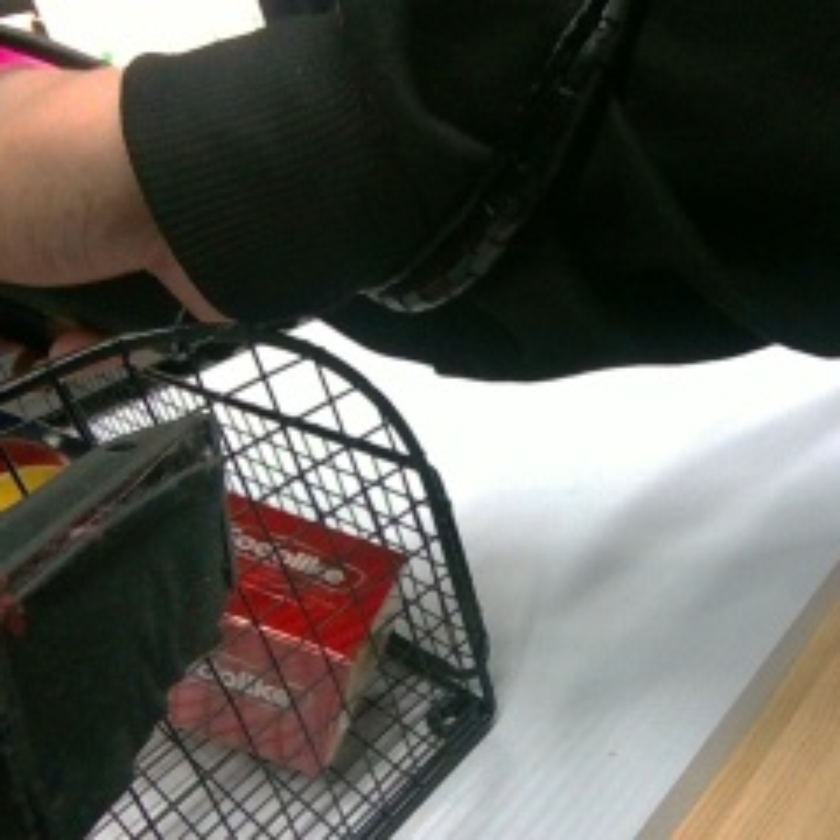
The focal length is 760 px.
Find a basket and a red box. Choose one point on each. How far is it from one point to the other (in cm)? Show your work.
Basket: at (250, 803), depth ≈ 24.4 cm
Red box: at (267, 694), depth ≈ 23.0 cm
Difference in the image plane ≈ 4.2 cm
Depth difference = 24.4 − 23.0 = 1.4 cm
Distance = √(difference in the image plane² + depth difference²) = √(4.2² + 1.4²) = 4.4 cm
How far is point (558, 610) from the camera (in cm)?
29.9
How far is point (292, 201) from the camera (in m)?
0.144
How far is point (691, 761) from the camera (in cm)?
23.4
